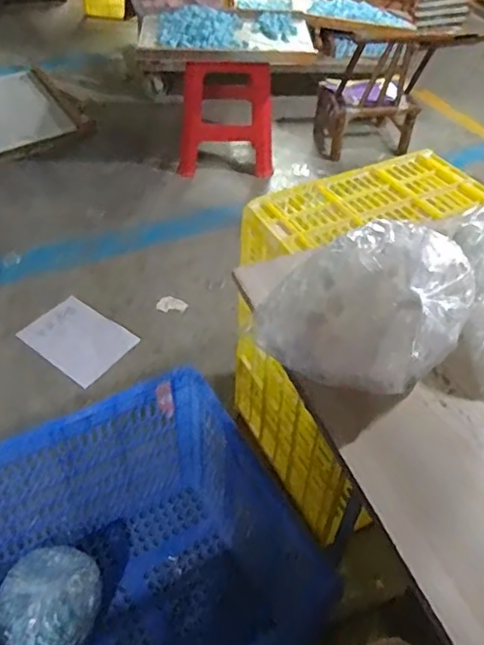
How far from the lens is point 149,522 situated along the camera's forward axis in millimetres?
1209

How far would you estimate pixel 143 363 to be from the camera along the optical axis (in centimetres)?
152.0

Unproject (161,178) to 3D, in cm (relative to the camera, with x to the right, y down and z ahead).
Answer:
(-27.5, -49.3, 196.6)

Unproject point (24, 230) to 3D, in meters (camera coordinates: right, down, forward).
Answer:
(-0.652, -0.277, 1.725)

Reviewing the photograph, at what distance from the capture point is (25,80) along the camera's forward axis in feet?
6.770

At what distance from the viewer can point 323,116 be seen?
2166 mm

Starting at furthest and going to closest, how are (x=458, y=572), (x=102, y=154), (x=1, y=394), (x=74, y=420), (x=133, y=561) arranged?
(x=102, y=154)
(x=1, y=394)
(x=133, y=561)
(x=74, y=420)
(x=458, y=572)

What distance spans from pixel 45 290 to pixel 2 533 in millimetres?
750

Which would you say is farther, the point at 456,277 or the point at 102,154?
the point at 102,154

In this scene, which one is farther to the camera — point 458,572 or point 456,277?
point 456,277

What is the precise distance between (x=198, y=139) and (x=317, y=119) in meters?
0.523

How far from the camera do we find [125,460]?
112.1 cm

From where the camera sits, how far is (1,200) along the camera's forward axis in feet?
5.921

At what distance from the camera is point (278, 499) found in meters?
1.200

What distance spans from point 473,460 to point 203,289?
3.870 ft

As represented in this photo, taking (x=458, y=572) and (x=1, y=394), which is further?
(x=1, y=394)

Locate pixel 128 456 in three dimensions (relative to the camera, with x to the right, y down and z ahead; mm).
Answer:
(-216, 255, 1117)

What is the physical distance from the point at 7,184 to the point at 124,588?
51.03 inches

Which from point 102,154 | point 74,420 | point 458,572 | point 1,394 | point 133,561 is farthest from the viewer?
point 102,154

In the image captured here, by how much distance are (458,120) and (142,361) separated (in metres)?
1.654

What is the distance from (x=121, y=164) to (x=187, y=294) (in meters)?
0.607

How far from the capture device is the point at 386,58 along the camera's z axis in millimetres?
1898

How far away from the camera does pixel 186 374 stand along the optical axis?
3.441 feet
